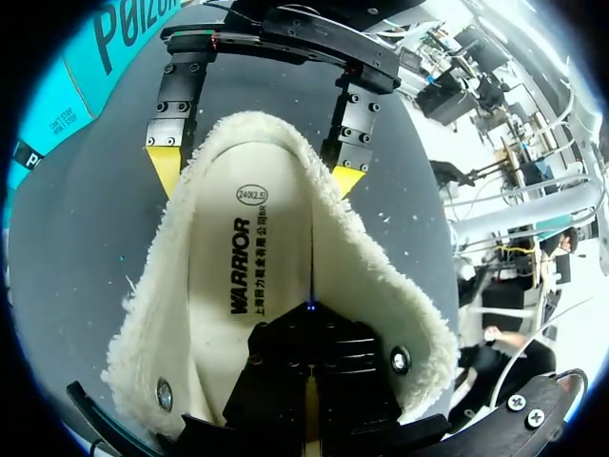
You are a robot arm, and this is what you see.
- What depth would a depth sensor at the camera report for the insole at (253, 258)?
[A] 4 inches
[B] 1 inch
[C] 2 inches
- A
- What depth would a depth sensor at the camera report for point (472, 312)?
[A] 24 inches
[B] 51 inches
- B
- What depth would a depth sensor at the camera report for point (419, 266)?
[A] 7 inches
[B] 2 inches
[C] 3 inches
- A
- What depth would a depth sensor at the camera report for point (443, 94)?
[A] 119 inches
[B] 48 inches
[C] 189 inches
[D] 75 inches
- B
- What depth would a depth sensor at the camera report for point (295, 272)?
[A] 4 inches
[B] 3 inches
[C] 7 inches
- A
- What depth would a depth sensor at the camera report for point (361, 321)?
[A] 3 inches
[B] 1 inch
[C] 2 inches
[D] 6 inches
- A
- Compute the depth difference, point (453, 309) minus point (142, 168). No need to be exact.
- 3 inches
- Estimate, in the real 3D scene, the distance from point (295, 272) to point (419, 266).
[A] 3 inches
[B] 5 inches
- B
